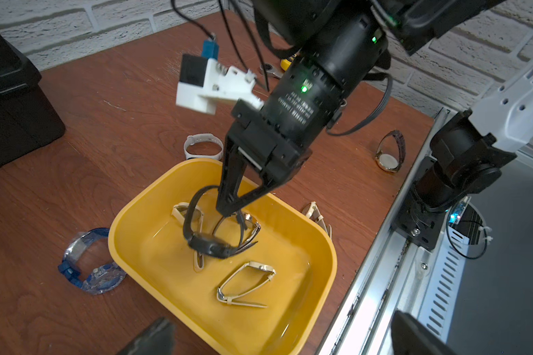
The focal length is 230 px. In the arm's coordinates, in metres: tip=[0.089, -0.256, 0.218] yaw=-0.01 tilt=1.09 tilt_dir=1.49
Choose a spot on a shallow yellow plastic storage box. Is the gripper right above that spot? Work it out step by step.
Shallow yellow plastic storage box: at (146, 254)
Spot straight below the gripper: (261, 348)
Offset right in the picture: about -0.154 m
Offset up in the picture: about 0.095 m
Picture right, in the arm's axes = (cos(yaw), sin(yaw)) = (cos(-0.01), sin(-0.01)) = (1.000, -0.010)
Picture up, in the arm's axes = (-sin(yaw), cos(yaw)) = (0.010, 1.000)
Move = offset right * picture right + offset up * picture up = -0.154 * (1.000, -0.010) + 0.095 * (0.010, 1.000) = (-0.153, 0.097) m
Target = tip + move = (0.089, -0.256) + (-0.153, 0.097) = (-0.064, -0.159) m
Length of the move = sqrt((-0.153)^2 + 0.097^2) = 0.181 m
Lined up (within 0.02 m)? 0.181 >= 0.02, so no
